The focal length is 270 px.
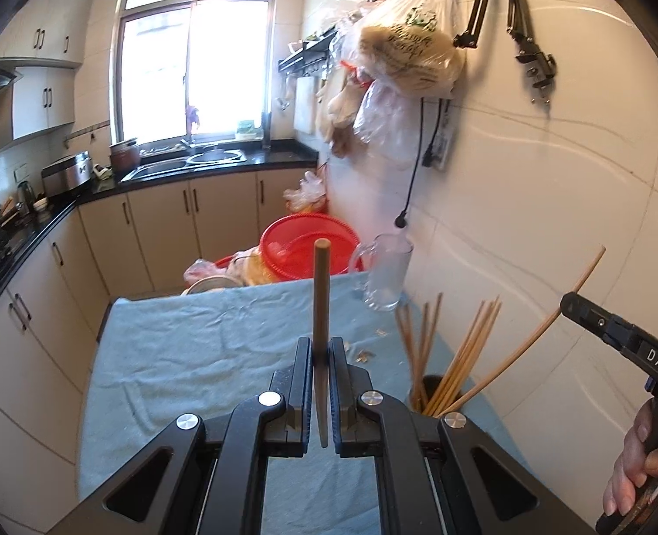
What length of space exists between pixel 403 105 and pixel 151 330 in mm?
802

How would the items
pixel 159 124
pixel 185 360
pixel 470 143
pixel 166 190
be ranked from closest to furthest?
1. pixel 185 360
2. pixel 470 143
3. pixel 166 190
4. pixel 159 124

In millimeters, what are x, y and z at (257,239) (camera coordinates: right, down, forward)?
(-423, -167, 1541)

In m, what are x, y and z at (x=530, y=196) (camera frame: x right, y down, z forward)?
(0.371, -0.133, 0.379)

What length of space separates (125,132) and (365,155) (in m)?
1.76

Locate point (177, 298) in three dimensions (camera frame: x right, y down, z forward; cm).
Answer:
(-34.1, 6.8, 53.3)

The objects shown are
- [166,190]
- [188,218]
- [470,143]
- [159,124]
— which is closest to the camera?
[470,143]

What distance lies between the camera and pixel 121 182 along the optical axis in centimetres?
110.4

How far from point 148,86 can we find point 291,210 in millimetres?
1480

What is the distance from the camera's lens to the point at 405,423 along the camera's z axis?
0.216 ft

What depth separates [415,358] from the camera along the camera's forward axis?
28.8 cm

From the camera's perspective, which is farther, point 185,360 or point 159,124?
point 159,124

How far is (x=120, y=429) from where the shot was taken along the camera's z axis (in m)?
0.26

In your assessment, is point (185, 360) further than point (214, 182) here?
No

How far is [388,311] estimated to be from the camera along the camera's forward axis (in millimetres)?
572

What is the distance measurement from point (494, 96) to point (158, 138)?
2.01 meters

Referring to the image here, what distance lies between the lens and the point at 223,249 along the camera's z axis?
1493mm

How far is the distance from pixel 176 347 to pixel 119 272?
1.34 meters

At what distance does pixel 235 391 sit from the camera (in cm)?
37.5

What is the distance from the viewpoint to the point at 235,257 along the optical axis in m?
0.94

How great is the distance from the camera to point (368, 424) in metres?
0.07

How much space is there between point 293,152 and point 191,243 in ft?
2.72

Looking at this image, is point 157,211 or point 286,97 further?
point 286,97
